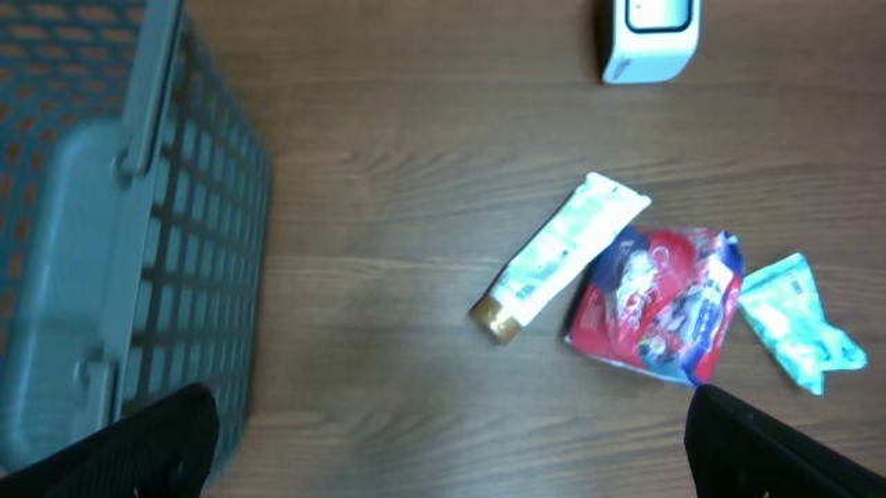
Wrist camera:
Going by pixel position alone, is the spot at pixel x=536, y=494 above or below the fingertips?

Below

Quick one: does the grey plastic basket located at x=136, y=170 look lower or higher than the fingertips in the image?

Higher

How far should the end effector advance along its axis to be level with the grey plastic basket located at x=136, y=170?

13.9cm

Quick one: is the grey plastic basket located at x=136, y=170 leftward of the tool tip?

Yes

